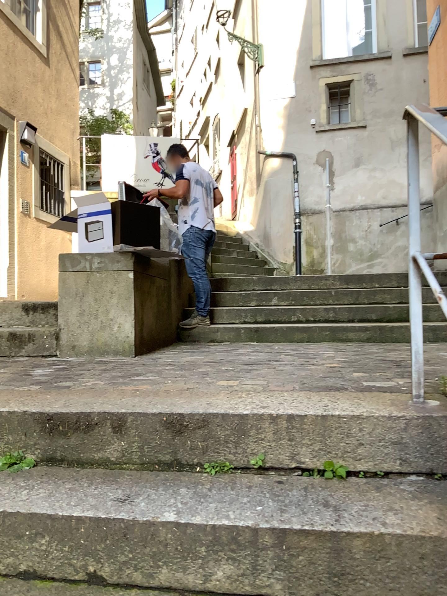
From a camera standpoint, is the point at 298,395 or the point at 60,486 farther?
the point at 298,395

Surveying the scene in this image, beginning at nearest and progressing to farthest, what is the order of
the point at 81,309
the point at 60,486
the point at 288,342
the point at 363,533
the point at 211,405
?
the point at 363,533 → the point at 60,486 → the point at 211,405 → the point at 81,309 → the point at 288,342

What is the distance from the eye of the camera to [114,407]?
1.54m

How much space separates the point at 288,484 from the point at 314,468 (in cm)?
12

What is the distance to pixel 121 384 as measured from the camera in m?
1.95

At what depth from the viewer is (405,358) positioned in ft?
8.32

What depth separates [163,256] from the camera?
3.26 m

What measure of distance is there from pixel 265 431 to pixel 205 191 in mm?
3307

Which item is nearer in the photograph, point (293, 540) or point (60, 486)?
point (293, 540)

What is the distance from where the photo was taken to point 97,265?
3.13m

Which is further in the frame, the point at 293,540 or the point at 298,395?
the point at 298,395

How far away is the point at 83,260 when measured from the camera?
314cm

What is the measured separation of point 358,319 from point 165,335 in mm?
1647

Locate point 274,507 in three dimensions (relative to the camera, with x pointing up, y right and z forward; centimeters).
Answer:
(-50, 12, 118)

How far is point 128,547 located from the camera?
46.3 inches

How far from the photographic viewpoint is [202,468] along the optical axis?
1.47 meters

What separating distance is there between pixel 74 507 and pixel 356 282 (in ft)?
13.3

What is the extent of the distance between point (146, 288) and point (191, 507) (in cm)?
219

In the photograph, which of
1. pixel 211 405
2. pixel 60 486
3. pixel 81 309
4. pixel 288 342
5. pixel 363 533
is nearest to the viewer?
pixel 363 533

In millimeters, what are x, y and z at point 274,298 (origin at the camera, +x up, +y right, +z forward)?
(-17, 484, 4781)

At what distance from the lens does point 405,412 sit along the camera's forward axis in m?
1.38

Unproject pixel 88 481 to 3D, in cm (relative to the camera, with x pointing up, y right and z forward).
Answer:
(-52, -38, 139)

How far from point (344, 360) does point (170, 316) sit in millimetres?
1850
